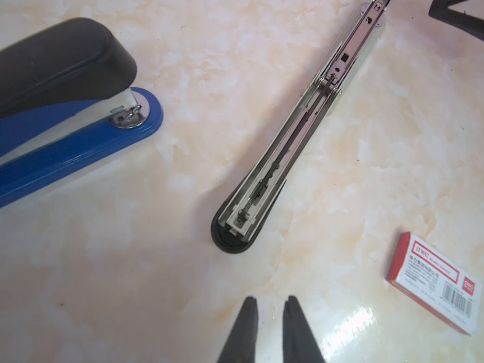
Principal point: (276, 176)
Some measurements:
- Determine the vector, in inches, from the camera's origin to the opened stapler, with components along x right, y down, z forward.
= (1.2, -1.6, 7.7)
